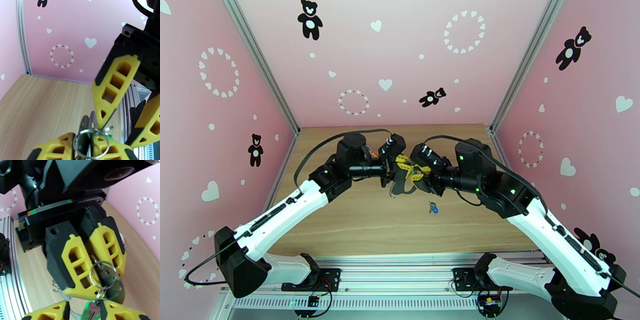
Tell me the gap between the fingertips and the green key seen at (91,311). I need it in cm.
1.2 cm, roughly.
